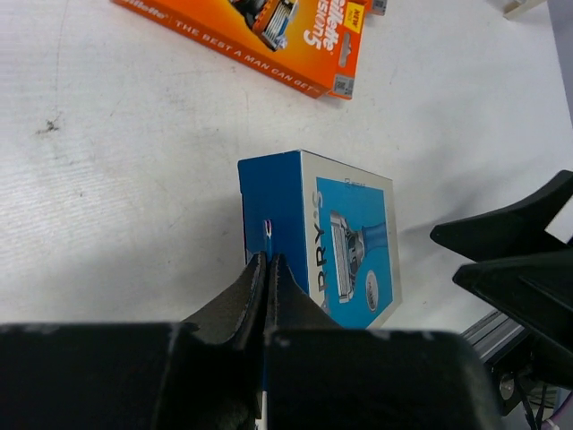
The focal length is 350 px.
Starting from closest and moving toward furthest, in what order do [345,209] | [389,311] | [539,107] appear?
[345,209], [389,311], [539,107]

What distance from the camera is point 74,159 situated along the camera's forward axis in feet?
0.734

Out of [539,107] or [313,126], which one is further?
[539,107]

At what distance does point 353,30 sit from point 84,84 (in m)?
0.230

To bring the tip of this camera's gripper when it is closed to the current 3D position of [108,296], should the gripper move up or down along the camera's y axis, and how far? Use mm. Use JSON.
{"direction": "down", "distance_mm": 34}

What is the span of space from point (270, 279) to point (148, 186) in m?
0.167

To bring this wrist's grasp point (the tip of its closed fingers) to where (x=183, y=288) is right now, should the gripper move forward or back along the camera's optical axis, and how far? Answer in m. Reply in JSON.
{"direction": "forward", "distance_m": 0.103}

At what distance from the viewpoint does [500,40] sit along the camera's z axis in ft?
1.552

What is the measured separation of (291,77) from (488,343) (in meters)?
0.384

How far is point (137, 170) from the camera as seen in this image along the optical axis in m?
0.242

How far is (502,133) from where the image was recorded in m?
0.463

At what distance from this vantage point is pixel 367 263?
22.9 cm

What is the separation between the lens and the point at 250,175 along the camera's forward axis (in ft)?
0.537

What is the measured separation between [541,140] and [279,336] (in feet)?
2.046

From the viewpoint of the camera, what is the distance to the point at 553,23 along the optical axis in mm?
552

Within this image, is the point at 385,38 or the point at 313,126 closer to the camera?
the point at 313,126

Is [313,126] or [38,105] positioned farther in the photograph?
[313,126]

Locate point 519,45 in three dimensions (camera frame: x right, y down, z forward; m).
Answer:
(0.336, -0.248, 0.497)

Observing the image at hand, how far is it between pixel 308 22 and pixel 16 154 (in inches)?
9.18

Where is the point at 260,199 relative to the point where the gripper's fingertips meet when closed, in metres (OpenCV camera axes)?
(-0.006, -0.026, 0.012)

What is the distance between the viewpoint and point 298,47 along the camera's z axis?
283 millimetres

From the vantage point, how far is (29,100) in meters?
0.213

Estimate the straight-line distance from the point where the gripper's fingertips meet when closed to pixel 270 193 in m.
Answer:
0.031

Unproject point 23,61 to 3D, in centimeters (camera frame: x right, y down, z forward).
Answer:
(-16.0, -9.7, 21.3)

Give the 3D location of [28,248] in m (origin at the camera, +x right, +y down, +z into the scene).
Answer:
(-0.154, 0.018, 0.209)

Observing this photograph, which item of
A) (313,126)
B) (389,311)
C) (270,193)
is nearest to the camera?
(270,193)

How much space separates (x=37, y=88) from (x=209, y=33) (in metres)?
0.119
